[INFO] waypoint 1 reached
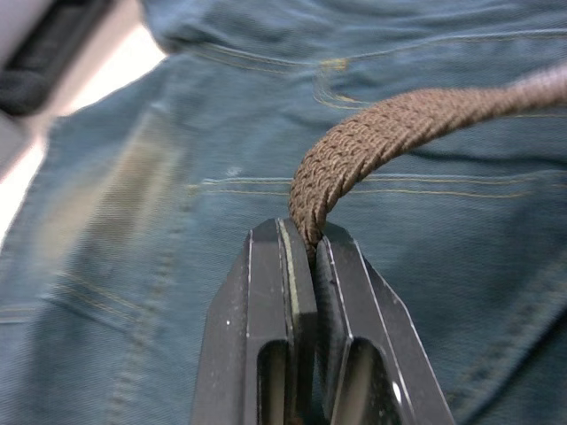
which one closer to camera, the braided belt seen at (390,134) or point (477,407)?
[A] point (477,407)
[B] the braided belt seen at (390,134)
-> [B]
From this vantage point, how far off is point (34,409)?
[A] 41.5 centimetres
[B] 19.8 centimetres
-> [B]
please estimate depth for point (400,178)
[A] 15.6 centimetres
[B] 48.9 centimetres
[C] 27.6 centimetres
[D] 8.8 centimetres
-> [A]
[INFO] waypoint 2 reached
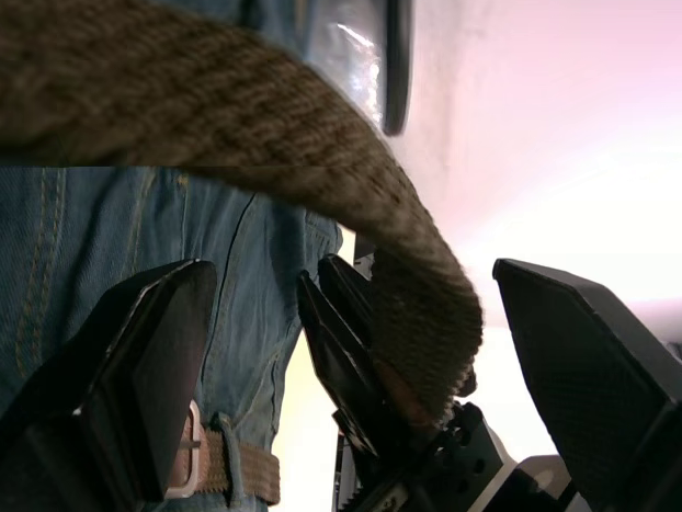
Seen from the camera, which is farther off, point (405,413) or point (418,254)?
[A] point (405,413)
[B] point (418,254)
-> [A]
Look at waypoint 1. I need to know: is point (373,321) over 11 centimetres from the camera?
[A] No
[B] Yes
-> [A]
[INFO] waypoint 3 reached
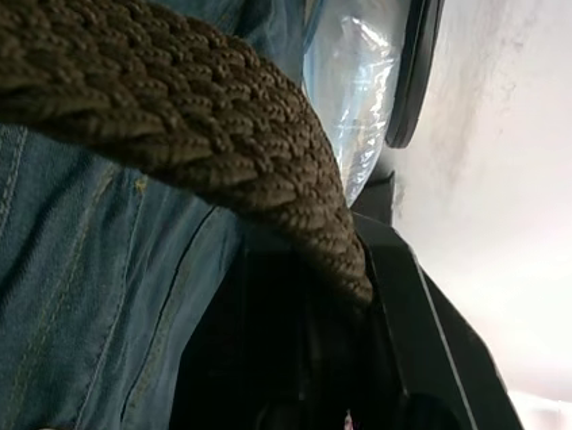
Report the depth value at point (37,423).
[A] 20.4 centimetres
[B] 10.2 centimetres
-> [A]
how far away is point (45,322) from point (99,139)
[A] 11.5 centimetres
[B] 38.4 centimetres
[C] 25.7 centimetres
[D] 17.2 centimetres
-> [D]
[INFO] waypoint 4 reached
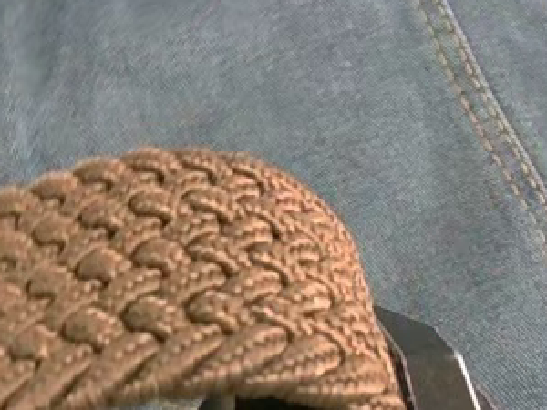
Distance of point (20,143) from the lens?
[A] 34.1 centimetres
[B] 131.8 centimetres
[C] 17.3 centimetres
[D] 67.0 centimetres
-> [C]
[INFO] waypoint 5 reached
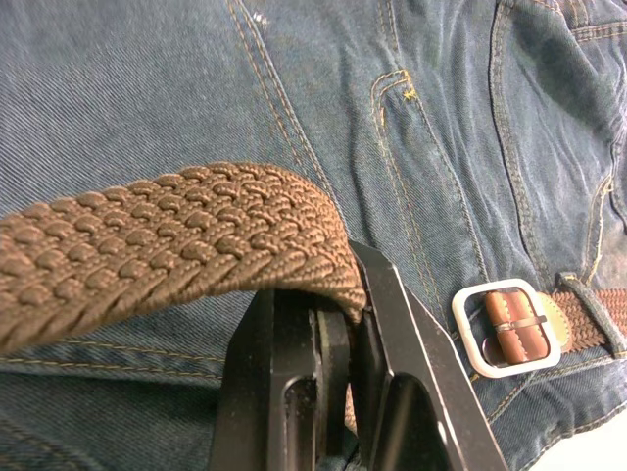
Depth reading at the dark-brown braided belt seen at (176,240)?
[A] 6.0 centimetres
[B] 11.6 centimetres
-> [A]
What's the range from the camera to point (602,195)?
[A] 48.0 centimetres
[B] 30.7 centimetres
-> [B]
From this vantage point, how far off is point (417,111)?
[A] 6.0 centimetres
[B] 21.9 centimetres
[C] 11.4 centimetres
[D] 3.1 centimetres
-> [B]
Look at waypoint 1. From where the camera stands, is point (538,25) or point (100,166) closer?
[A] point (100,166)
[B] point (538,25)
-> [B]
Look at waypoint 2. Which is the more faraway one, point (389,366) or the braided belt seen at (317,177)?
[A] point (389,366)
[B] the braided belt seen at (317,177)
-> [A]
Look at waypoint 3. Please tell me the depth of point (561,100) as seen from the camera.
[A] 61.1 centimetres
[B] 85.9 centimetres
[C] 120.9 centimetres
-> [B]
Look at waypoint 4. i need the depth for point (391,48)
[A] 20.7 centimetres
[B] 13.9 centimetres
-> [A]
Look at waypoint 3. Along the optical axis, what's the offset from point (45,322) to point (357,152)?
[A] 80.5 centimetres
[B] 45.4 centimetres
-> [B]
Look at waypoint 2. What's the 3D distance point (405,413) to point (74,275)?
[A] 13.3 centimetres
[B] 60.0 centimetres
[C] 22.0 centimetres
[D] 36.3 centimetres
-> [A]
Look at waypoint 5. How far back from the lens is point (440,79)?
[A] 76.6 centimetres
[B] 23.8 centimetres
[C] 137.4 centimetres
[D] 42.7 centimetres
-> [B]
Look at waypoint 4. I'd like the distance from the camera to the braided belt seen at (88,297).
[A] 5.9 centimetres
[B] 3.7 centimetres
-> [A]
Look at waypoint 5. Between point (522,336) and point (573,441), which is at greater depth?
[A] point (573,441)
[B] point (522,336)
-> [A]
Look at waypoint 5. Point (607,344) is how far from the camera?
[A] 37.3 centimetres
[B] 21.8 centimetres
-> [B]
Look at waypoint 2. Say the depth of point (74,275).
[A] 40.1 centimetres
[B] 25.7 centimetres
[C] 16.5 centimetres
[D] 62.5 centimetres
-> [C]
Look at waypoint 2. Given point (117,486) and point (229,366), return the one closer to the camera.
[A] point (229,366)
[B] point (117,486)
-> [B]
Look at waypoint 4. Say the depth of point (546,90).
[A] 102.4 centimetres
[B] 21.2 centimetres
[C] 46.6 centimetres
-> [B]
